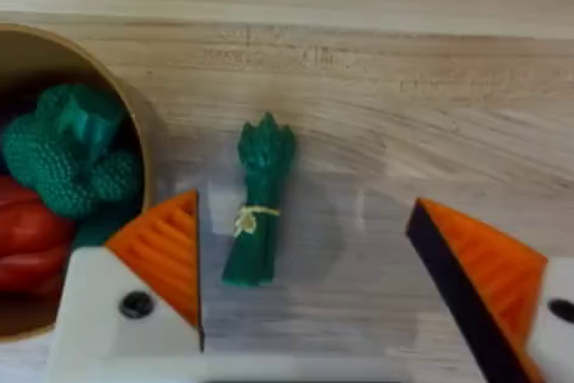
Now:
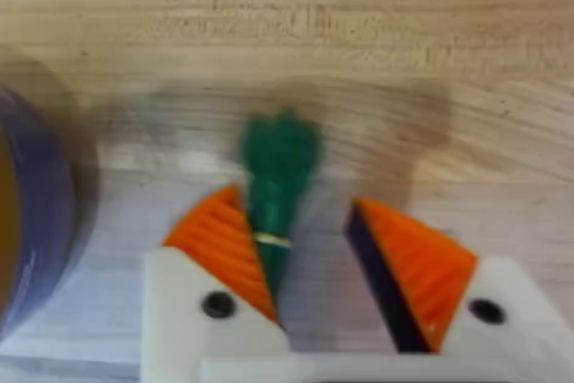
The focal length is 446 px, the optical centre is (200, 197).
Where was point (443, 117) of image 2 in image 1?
[410, 131]
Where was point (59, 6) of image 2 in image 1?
[132, 37]
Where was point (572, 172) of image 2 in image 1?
[502, 175]
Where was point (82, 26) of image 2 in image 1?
[149, 53]
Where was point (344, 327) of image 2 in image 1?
[335, 283]
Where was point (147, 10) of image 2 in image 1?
[198, 44]
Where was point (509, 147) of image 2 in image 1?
[458, 155]
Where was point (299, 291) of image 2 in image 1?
[303, 255]
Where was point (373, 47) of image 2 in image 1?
[362, 78]
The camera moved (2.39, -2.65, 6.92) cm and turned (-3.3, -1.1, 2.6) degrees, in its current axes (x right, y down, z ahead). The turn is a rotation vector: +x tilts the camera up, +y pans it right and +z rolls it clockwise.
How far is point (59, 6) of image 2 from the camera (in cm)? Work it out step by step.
In image 1: (132, 37)
Lens distortion: small
With the camera's turn undone = (132, 37) rotated by (3.3, 1.1, -2.6) degrees = (131, 11)
Parallax in x = 131 - 59 = 72 px
Pixels from centre = 131 - 200 = -69 px
Depth = (focal length * move right - pixels from centre * move ahead) / parallax = (446 * 2.39 - (-69) * 6.92) / 72 = (1065.94 - (-477.48)) / 72 = 1543.42 / 72 = 21.4 cm
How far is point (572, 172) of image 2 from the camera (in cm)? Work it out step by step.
In image 1: (502, 175)
Lens distortion: small
With the camera's turn undone = (502, 175) rotated by (3.3, 1.1, -2.6) degrees = (514, 135)
Parallax in x = 514 - 572 = -58 px
Pixels from centre = 514 - 200 = 314 px
Depth = (focal length * move right - pixels from centre * move ahead) / parallax = (446 * 2.39 - 314 * 6.92) / (-58) = (1065.94 - 2172.88) / (-58) = -1106.94 / (-58) = 19.1 cm
